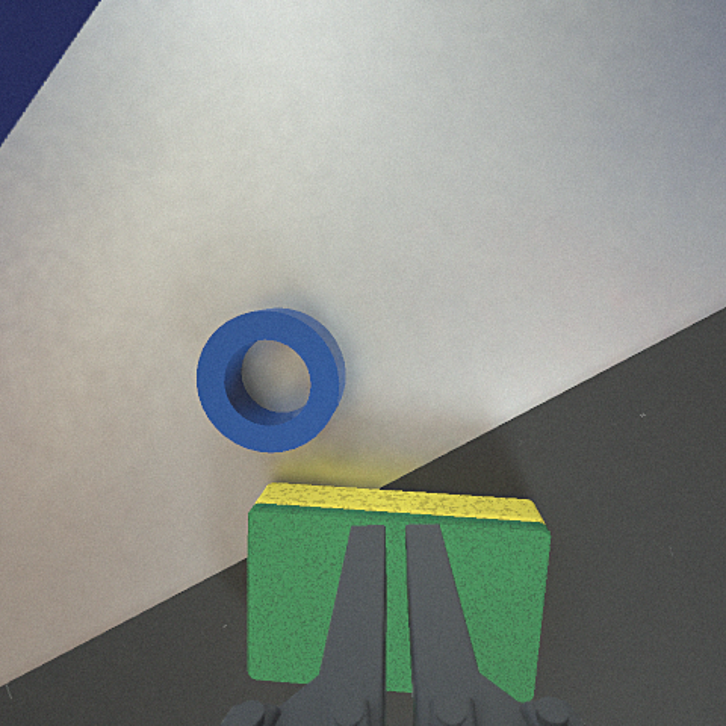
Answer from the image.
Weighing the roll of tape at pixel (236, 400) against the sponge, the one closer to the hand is the sponge.
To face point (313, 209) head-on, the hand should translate 0.03 meters to the left and 0.10 meters up.
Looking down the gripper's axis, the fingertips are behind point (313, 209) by 0.08 meters.
